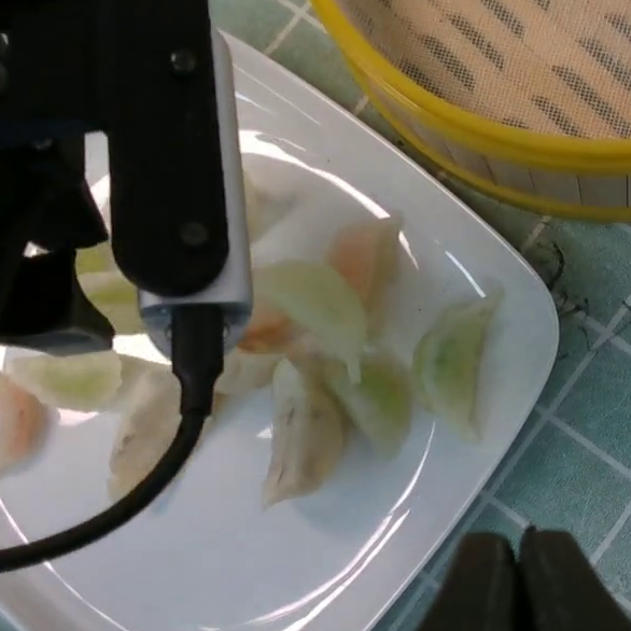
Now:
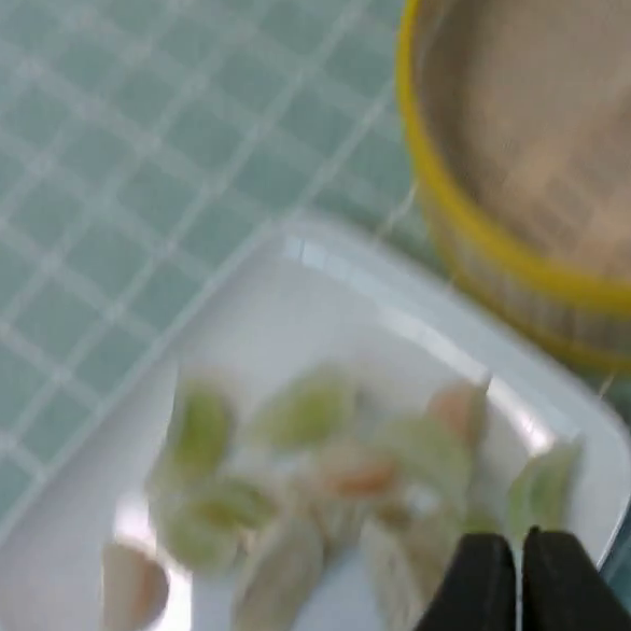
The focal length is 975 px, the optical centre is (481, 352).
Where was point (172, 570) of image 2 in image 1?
[50, 404]
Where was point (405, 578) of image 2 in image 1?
[296, 437]
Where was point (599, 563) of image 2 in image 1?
[512, 433]
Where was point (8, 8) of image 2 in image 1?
out of view
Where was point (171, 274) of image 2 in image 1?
hidden
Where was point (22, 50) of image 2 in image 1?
out of view
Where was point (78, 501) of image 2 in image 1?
out of view
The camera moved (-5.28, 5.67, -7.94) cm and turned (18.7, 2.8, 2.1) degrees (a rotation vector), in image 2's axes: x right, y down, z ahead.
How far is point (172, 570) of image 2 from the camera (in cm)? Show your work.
Match in image 1: (50, 404)
Lens distortion: small
Corrected for the turn = (50, 404) rotated by (-18.7, -2.8, -2.1) degrees = (-37, 766)
Parallax in x = -37 - 172 = -209 px
Pixels from centre = -37 - 481 = -518 px
Depth = (focal length * move right - pixels from centre * move ahead) / parallax = (975 * (-5.28) - (-518) * (-7.94)) / (-209) = (-5148 - 4112.92) / (-209) = -9260.92 / (-209) = 44.3 cm
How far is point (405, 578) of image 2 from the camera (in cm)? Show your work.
Match in image 1: (296, 437)
Lens distortion: small
Corrected for the turn = (296, 437) rotated by (-18.7, -2.8, -2.1) degrees = (237, 791)
Parallax in y = 791 - 578 = 213 px
Pixels from centre = 791 - 352 = 439 px
Depth = (focal length * move down - pixels from centre * move ahead) / parallax = (975 * 5.67 - 439 * (-7.94)) / 213 = (5528.25 - (-3485.66)) / 213 = 9013.91 / 213 = 42.3 cm
